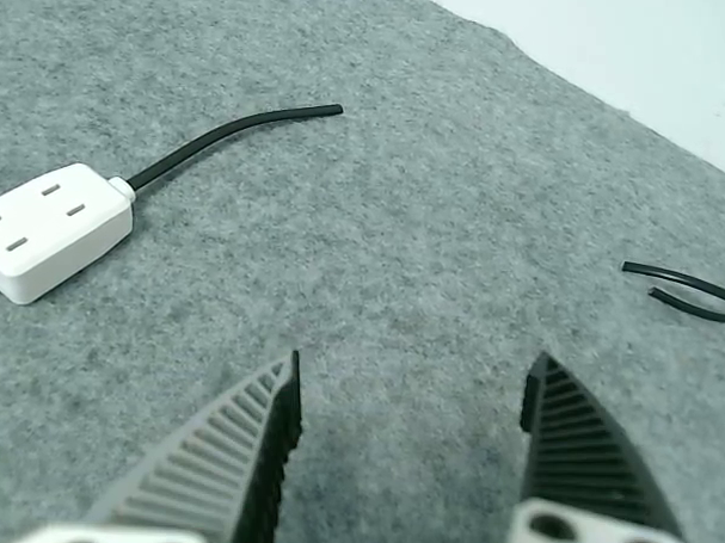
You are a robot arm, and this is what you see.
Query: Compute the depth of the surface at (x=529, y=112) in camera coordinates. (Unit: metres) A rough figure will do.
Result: 0.34 metres.
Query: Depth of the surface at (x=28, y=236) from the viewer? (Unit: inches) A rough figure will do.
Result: 7 inches.
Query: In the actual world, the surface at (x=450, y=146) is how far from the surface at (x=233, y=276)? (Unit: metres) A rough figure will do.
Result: 0.15 metres.
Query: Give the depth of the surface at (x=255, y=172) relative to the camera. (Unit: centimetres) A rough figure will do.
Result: 24 centimetres.
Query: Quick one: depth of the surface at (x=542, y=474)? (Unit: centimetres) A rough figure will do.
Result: 9 centimetres.
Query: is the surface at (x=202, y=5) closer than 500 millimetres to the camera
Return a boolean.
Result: True
